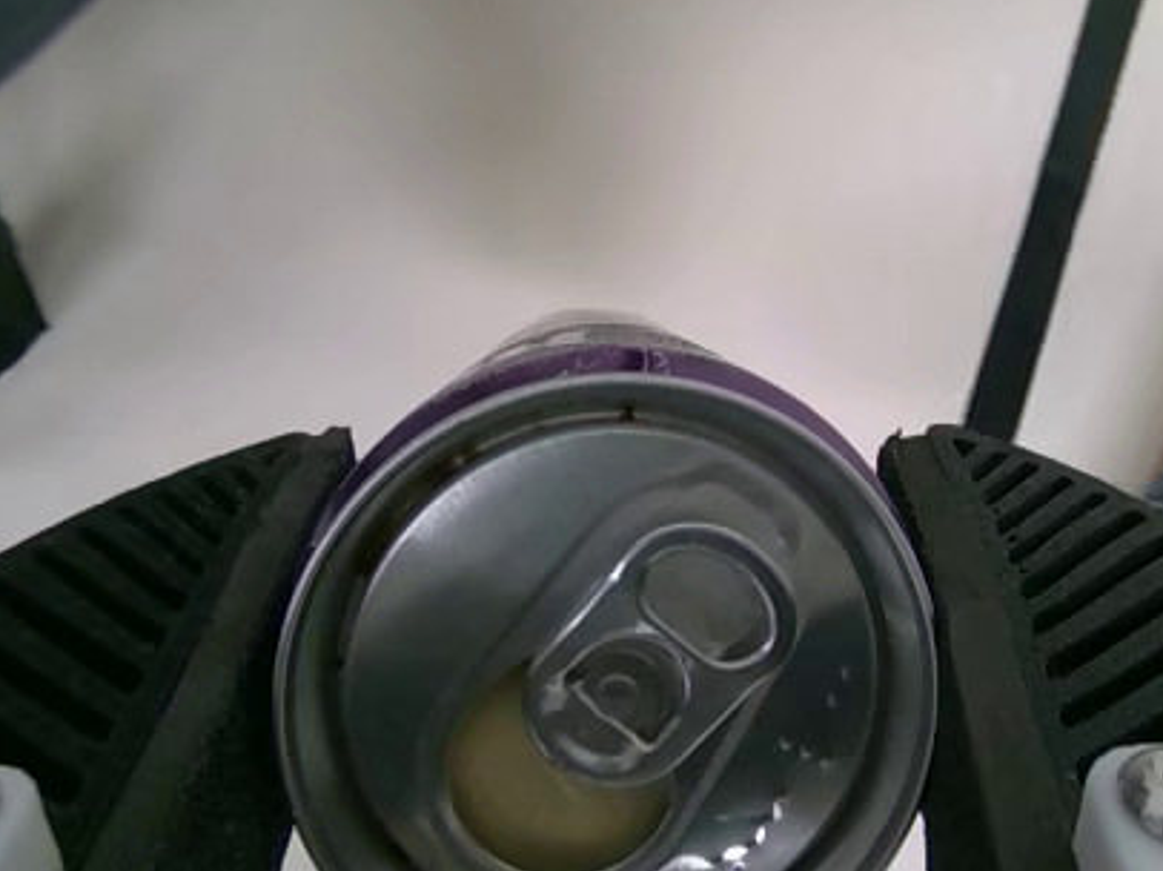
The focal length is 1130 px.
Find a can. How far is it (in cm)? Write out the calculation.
Position in the image: (605, 648)
Endpoints: (317, 537), (904, 830)
Size in pixels = √((904 − 317)² + (830 − 537)²) = 656 px
Actual size ≈ 5.5 cm
Distance = focal length × actual size / size in pixels = 1130 × 5.5 / 656 = 9.5 cm
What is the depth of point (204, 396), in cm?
32.5
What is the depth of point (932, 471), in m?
0.110
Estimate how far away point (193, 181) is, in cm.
32.7
